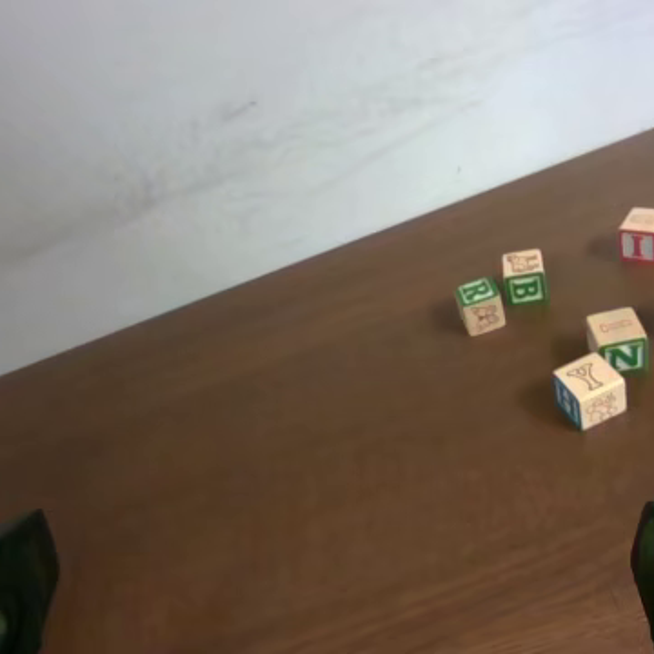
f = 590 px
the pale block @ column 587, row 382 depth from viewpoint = 14 inches
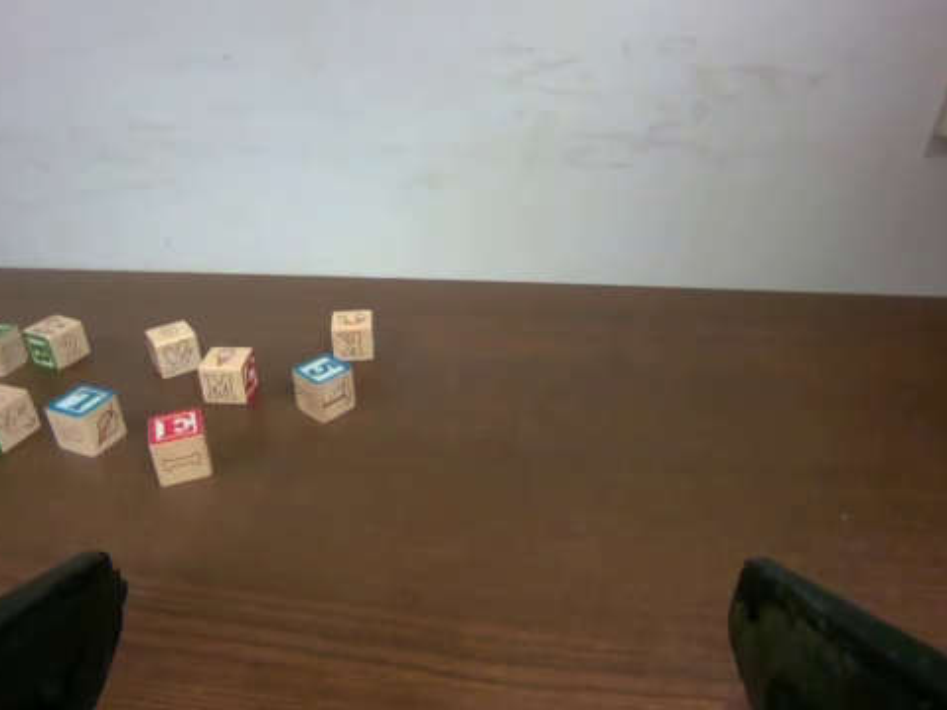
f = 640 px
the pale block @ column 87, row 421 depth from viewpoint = 15 inches
